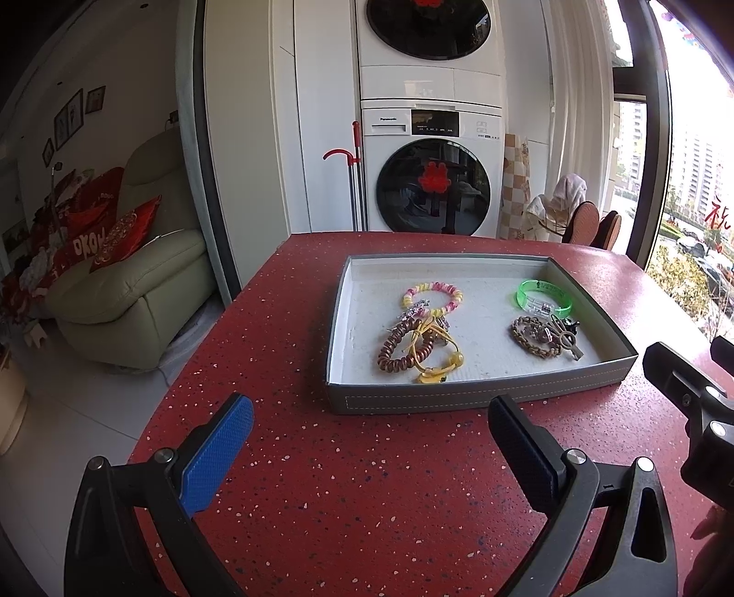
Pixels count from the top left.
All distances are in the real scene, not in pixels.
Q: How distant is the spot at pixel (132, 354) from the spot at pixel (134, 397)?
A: 26.1 centimeters.
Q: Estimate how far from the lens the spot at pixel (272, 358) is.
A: 26.4 centimeters.
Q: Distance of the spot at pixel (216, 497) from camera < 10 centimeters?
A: No.
